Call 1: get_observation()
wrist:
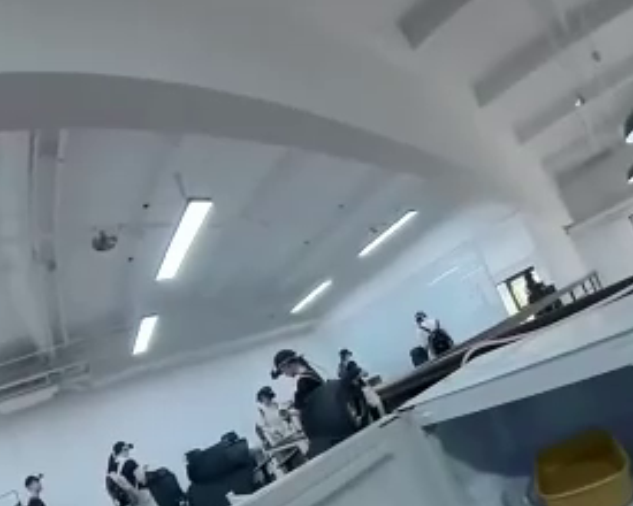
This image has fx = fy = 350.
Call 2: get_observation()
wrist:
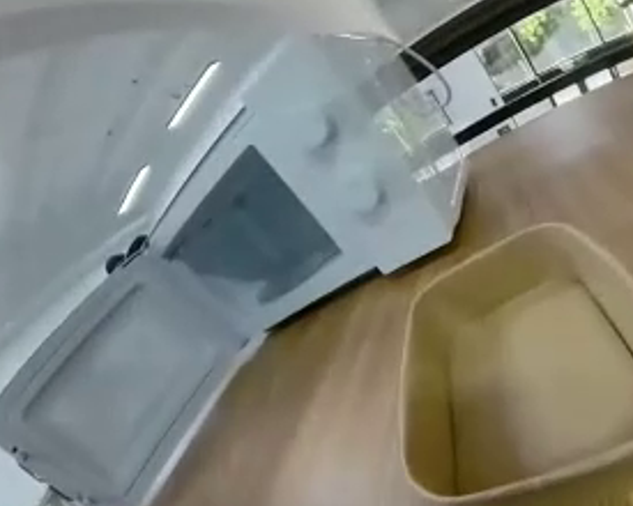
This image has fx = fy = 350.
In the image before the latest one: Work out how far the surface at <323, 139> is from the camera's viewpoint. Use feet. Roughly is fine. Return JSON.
{"result_ft": 6}
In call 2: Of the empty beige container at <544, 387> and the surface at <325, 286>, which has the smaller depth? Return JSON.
{"result": "empty beige container at <544, 387>"}
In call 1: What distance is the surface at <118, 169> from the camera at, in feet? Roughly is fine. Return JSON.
{"result_ft": 10}
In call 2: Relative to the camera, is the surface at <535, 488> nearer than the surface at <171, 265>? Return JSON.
{"result": true}
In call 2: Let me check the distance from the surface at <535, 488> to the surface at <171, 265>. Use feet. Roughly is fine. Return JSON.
{"result_ft": 2}
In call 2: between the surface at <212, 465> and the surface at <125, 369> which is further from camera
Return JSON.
{"result": "surface at <125, 369>"}
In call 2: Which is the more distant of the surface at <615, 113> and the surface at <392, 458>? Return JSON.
{"result": "surface at <615, 113>"}
